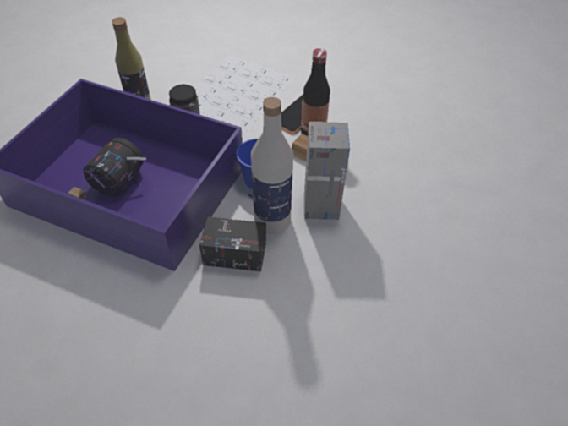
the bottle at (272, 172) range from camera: 89.7 centimetres
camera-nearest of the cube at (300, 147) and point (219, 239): point (219, 239)
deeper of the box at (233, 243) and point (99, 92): point (99, 92)
